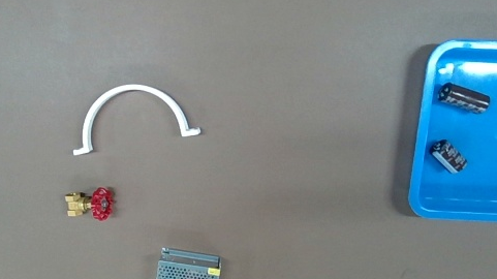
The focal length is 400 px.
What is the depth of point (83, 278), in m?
0.69
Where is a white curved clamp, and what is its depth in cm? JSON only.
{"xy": [186, 131], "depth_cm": 60.8}
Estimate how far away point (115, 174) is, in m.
0.65
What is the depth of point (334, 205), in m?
0.64
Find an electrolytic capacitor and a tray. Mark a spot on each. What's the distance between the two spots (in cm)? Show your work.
Electrolytic capacitor: at (457, 95), depth ≈ 57.4 cm
Tray: at (485, 192), depth ≈ 62.5 cm
Gap across the image ≈ 16.4 cm
Depth gap = 62.5 - 57.4 = 5.1 cm
Distance = √(gap across the image² + depth gap²) = √(16.4² + 5.1²) = 17.2 cm
